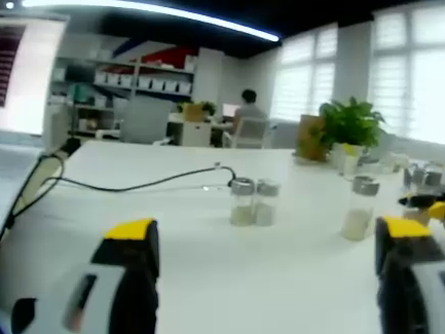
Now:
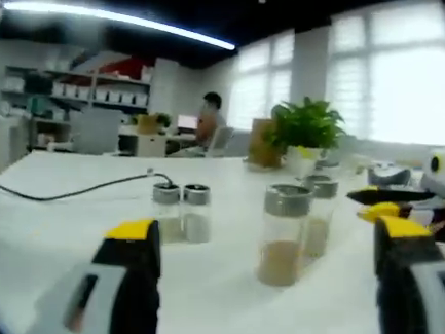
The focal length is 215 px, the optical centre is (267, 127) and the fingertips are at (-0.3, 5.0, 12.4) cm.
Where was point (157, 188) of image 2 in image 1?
[236, 182]
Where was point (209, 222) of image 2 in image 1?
[273, 210]
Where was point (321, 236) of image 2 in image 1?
[362, 225]
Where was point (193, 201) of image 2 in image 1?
[264, 193]
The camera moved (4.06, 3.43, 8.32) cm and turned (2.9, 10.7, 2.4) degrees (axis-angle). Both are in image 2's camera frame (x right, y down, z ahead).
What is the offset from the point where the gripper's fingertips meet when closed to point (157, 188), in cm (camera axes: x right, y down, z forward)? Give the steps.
Same point in image 1: (236, 182)
Lens distortion: too large to triangulate
Depth: about 28.4 cm
Right of the camera: about -16.6 cm
Down from the camera: about 9.3 cm
Offset = (right, down, depth) - fingertips = (-16.6, 9.3, 28.4) - (-0.3, 5.0, 12.4) = (-16.3, 4.3, 16.0) cm
Is that point where the fingertips would close? no
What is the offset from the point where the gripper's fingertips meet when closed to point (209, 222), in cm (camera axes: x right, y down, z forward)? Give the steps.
Same point in image 1: (273, 210)
Lens distortion: too large to triangulate
Depth: about 31.3 cm
Right of the camera: about -9.5 cm
Down from the camera: about 15.4 cm
Offset = (right, down, depth) - fingertips = (-9.5, 15.4, 31.3) - (-0.3, 5.0, 12.4) = (-9.2, 10.4, 18.9) cm
Is that point where the fingertips would close? no
